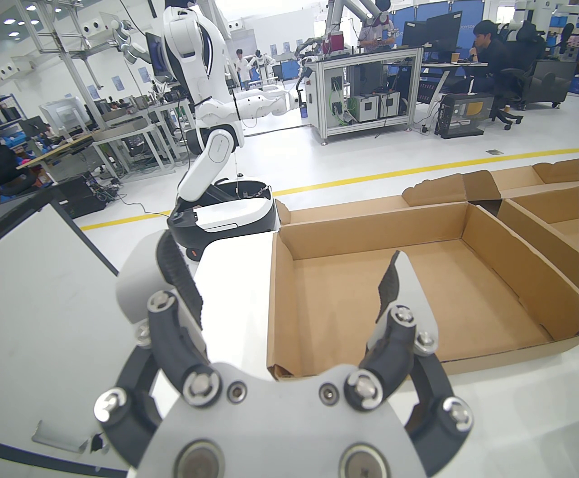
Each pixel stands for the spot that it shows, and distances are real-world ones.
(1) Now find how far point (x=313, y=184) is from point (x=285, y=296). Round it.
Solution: They're about 198 cm apart.
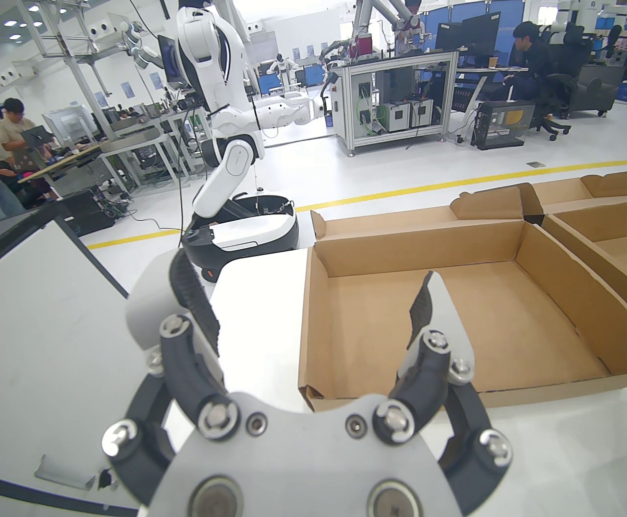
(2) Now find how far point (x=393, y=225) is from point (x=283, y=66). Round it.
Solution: They're about 538 cm apart.
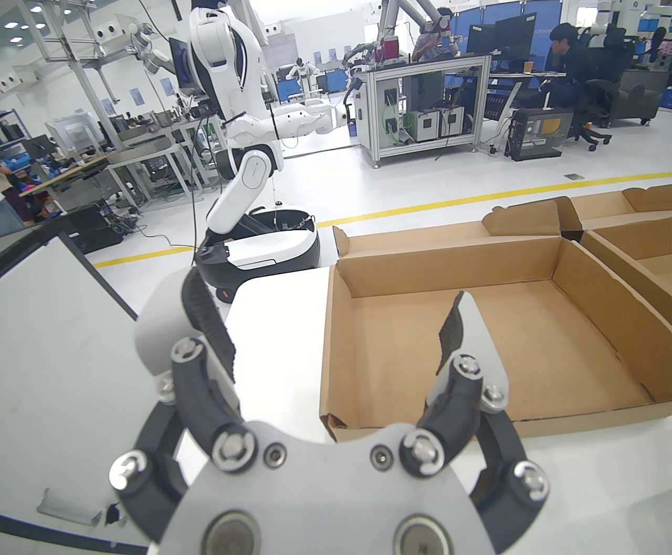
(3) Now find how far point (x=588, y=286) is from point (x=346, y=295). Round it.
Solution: They're about 30 cm apart.
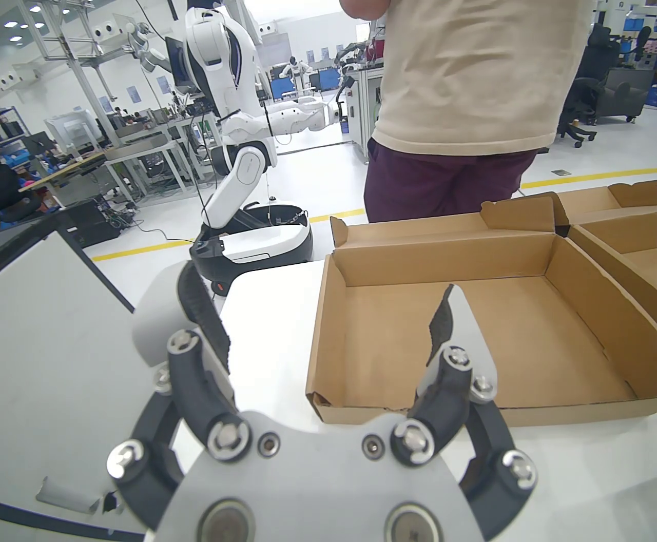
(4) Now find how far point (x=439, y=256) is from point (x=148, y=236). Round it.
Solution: They're about 285 cm apart.
